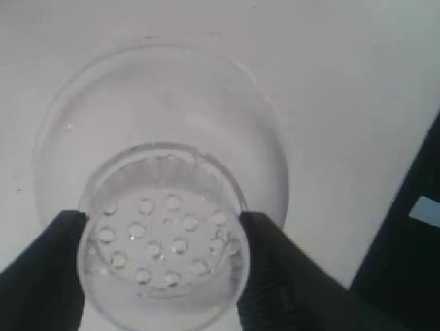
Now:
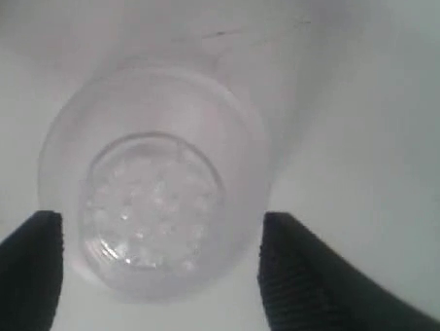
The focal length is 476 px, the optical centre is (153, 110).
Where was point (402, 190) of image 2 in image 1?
[279, 160]
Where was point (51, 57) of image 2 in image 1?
[14, 51]
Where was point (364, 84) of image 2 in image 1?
[253, 81]
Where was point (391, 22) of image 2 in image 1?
[272, 36]
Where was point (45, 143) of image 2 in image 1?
[5, 118]
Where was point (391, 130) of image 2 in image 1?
[272, 116]
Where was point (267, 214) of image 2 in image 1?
on the gripper
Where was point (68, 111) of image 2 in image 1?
[26, 93]
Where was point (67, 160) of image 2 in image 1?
[23, 132]
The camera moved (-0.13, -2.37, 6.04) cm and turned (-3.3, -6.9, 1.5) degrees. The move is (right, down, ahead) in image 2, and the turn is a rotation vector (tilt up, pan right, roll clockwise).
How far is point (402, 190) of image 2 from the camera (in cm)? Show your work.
Same point in image 1: (279, 160)
Lens distortion: small
With the camera's turn undone = (279, 160) rotated by (3.3, 6.9, -1.5) degrees = (343, 130)
Disparity in y = 130 - 190 = -60 px
Pixels from centre = 130 - 110 = 20 px
Depth = (focal length · move down - pixels from centre · move ahead) / disparity = (476 · (-2.37) - 20 · 6.04) / (-60) = (-1128.12 - 120.8) / (-60) = -1248.92 / (-60) = 20.8 cm
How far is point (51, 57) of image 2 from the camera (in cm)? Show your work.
Same point in image 1: (14, 51)
Lens distortion: small
With the camera's turn undone = (14, 51) rotated by (3.3, 6.9, -1.5) degrees = (72, 28)
Disparity in y = 28 - 57 = -29 px
Pixels from centre = 28 - 110 = -82 px
Depth = (focal length · move down - pixels from centre · move ahead) / disparity = (476 · (-2.37) - (-82) · 6.04) / (-29) = (-1128.12 - (-495.28)) / (-29) = -632.84 / (-29) = 21.8 cm
